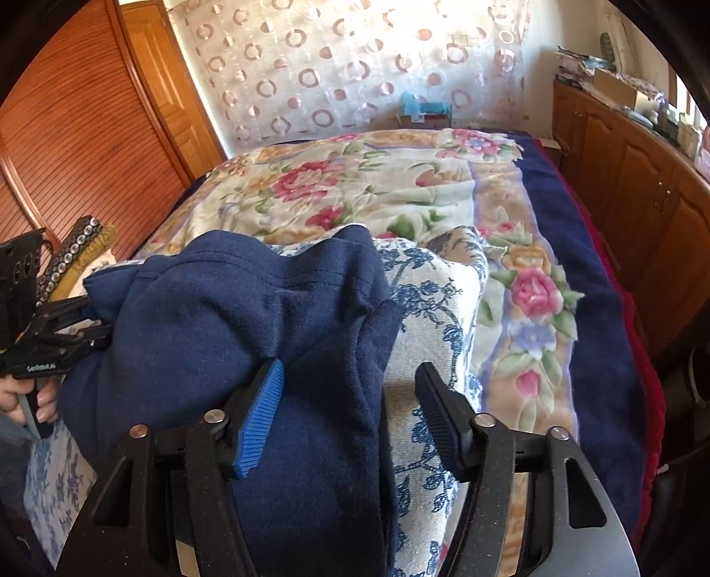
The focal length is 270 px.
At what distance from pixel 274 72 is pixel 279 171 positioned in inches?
42.17

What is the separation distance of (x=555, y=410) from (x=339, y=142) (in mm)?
1131

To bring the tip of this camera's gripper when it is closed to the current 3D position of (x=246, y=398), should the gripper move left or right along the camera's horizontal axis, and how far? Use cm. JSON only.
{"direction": "left", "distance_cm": 3.6}

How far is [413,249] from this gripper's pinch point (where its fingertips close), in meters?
0.09

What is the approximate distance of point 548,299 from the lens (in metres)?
0.40

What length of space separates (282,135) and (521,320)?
1984mm

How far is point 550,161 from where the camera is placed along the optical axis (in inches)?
27.16

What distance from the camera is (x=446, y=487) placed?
0.292 ft

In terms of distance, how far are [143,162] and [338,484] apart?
4.257 ft

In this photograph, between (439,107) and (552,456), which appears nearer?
(552,456)

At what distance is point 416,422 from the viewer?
10.8 cm

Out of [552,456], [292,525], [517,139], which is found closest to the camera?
[552,456]

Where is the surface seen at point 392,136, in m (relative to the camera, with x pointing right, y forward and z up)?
(0.180, 0.948, 0.629)

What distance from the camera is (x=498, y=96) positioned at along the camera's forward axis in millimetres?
1141

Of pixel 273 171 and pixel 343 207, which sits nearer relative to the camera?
pixel 343 207

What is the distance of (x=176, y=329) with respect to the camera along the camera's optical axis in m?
0.11

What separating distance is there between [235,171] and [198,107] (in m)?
1.20

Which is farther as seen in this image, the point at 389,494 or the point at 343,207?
the point at 343,207

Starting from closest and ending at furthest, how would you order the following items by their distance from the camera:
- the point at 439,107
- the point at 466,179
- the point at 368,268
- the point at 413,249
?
the point at 368,268 → the point at 413,249 → the point at 466,179 → the point at 439,107

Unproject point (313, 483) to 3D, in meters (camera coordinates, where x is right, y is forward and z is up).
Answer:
(-0.013, 0.086, -0.072)

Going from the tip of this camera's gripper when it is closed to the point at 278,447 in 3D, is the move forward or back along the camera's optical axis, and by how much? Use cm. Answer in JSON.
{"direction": "back", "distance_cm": 3.5}

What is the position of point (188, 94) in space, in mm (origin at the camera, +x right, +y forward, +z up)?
(-1198, 1372, 1503)

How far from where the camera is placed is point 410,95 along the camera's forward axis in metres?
1.33

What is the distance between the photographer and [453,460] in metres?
0.06

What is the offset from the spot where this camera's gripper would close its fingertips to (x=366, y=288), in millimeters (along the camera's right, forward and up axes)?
(8, 8, 39)

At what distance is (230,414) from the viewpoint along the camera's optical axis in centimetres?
7.6

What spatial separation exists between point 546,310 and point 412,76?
1596 mm
